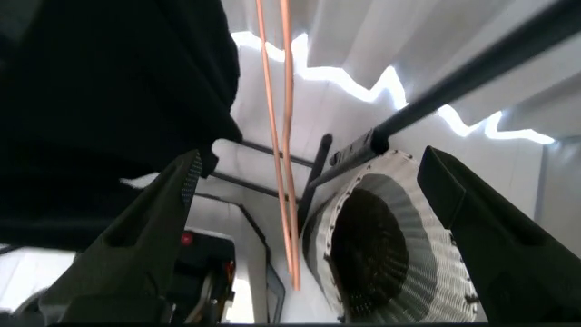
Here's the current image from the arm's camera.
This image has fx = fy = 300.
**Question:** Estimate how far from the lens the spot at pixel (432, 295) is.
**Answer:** ~749 mm.

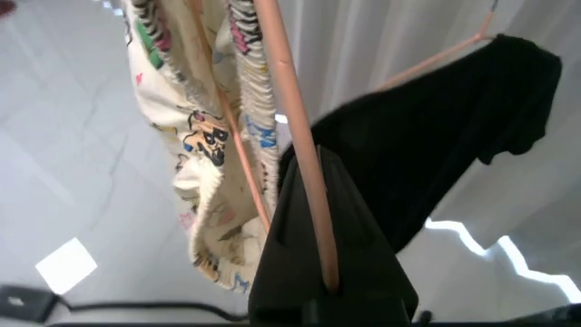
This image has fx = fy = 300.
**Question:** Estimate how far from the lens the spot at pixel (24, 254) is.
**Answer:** ~1177 mm.

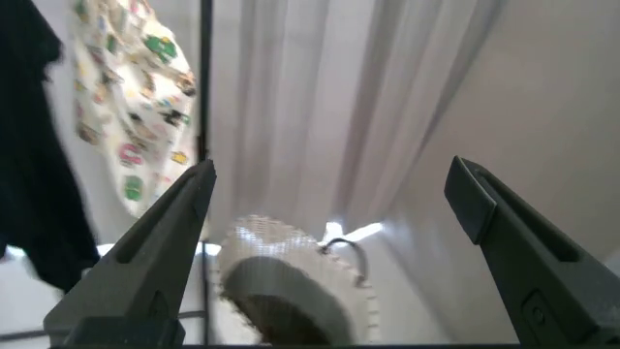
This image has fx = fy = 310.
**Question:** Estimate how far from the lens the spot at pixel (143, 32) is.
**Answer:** ~513 mm.

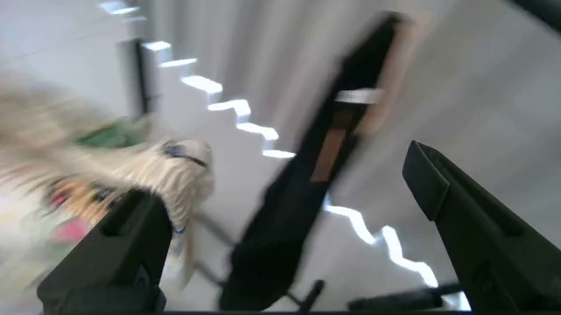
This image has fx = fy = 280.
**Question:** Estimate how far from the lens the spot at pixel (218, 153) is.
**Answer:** ~1320 mm.

